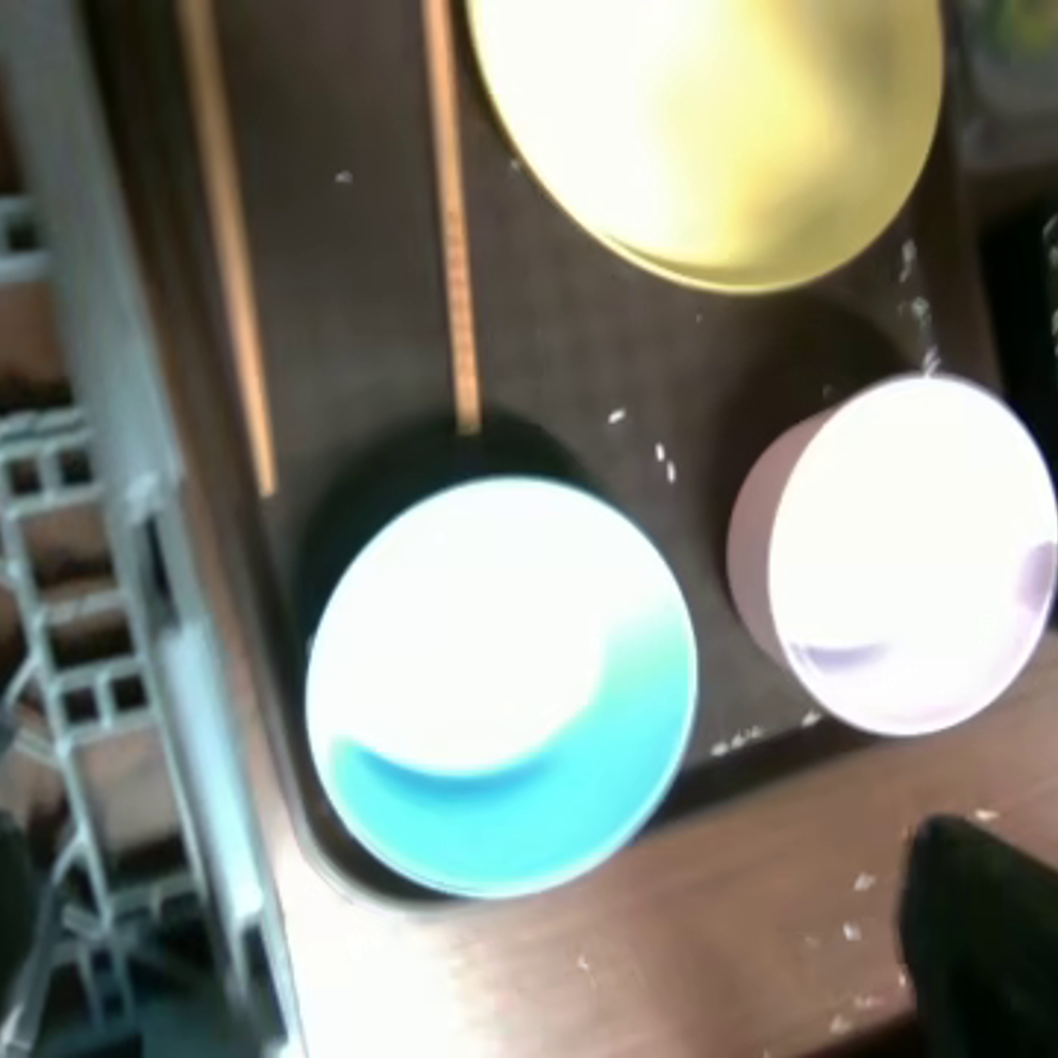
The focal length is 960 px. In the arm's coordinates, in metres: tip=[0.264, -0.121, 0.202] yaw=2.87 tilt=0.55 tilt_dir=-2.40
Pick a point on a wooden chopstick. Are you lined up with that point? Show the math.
Wooden chopstick: pixel (260, 401)
Where the gripper would land: (241, 642)
Error right in the picture ≈ 0.004 m
Error up in the picture ≈ 0.074 m
Picture right, in the arm's axes = (cos(yaw), sin(yaw)) = (cos(2.87), sin(2.87)) = (-0.963, 0.268)
Picture up, in the arm's axes = (-sin(yaw), cos(yaw)) = (-0.268, -0.963)
Move = error right × picture right + error up × picture up = 0.004 × (-0.963, 0.268) + 0.074 × (-0.268, -0.963) = (-0.024, -0.070) m
Goal = tip + move = (0.264, -0.121) + (-0.024, -0.070) = (0.240, -0.191) m
Length of the move = √((-0.024)² + (-0.070)²) = 0.074 m
Lined up (within 0.02 m)? 0.074 ≥ 0.02, so no
